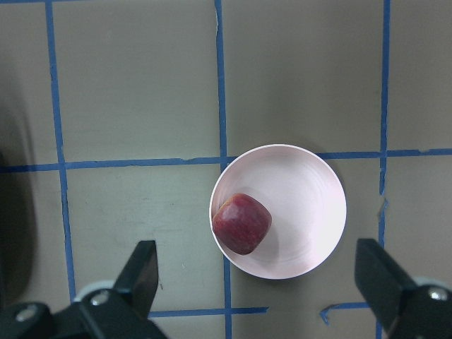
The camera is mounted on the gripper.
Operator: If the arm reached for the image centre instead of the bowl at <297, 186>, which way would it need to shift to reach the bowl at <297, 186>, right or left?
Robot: Right.
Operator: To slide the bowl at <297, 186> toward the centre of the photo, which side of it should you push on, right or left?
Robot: Right.
